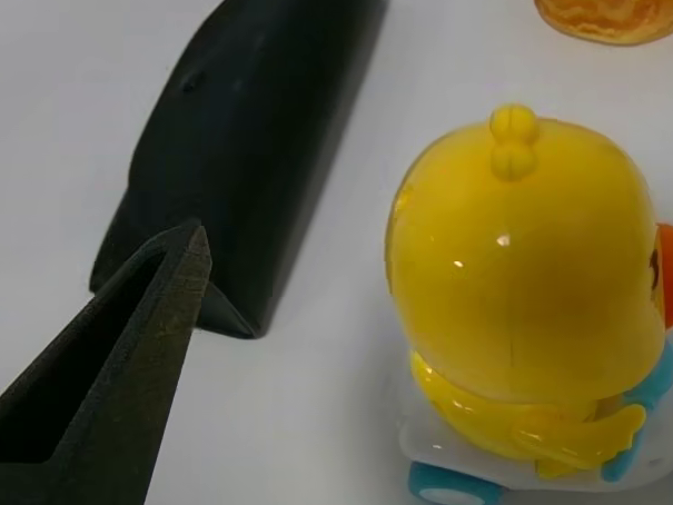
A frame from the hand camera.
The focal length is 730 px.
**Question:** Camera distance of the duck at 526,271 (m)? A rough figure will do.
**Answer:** The duck at 526,271 sits about 0.12 m away.

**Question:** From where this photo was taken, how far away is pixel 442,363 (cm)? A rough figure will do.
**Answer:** About 14 cm.

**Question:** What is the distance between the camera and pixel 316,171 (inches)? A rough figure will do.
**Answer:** About 12 in.

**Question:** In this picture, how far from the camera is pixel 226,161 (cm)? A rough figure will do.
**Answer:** 24 cm.

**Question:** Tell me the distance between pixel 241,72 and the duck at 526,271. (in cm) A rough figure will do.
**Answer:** Straight line: 17 cm.

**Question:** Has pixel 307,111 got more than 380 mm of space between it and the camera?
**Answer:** no

